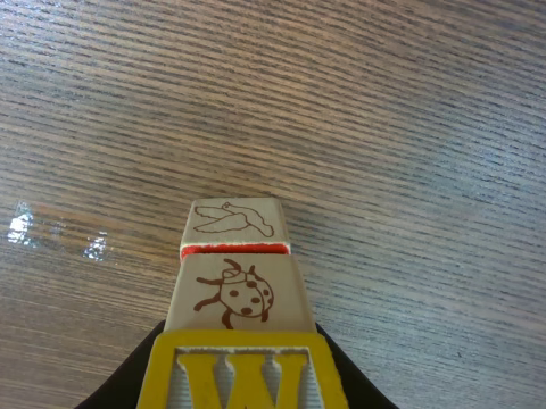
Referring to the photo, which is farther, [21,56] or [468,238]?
[468,238]

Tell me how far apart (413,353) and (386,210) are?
0.235 feet

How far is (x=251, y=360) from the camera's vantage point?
0.064 meters

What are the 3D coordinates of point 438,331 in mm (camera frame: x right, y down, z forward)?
(67, 52, 157)

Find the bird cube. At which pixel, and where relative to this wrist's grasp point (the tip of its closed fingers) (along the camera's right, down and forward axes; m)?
[232, 220], offset (-0.003, -0.030, 0.012)

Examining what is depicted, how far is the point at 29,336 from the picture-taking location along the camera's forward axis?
0.143m

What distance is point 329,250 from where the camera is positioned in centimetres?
13.6

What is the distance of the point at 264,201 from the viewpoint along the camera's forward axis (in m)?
0.121

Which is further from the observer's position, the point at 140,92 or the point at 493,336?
the point at 493,336

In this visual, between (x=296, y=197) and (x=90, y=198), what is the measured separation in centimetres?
7.0

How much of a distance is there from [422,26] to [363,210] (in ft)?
0.192

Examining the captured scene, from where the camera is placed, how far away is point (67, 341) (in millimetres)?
146

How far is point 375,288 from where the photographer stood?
0.145 metres

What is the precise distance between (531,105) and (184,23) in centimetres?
10.7

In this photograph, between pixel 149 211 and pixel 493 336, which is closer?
pixel 149 211

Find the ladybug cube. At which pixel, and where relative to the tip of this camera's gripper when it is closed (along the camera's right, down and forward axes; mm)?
(241, 293), offset (2, -16, -17)

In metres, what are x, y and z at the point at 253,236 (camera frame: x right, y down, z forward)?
(-0.005, 0.009, 0.098)

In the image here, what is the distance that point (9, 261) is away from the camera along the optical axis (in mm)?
128

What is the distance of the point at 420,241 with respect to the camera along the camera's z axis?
0.138 m
